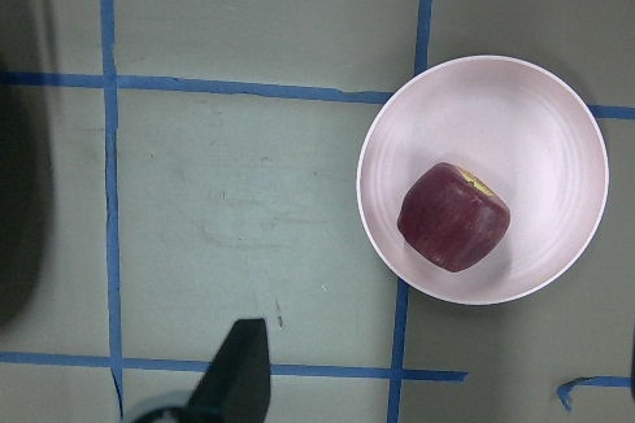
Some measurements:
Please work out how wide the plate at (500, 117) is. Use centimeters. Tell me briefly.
The physical width of the plate at (500, 117) comes out to 19.6 centimeters.

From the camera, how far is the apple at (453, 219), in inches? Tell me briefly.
In camera coordinates, the apple at (453, 219) has a depth of 16.5 inches.

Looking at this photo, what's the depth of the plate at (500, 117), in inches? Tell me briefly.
Seen from the camera, the plate at (500, 117) lies at a depth of 19.0 inches.

